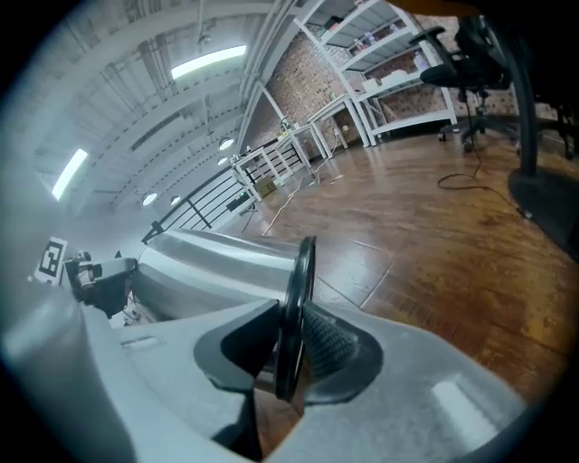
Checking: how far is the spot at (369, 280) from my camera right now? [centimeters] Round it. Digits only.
29
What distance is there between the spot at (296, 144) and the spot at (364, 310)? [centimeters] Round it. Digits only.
269
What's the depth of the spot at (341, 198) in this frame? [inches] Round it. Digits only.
28
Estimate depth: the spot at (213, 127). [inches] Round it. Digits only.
137
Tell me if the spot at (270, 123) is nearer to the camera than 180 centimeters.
nope
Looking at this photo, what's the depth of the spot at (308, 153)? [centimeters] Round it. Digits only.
331
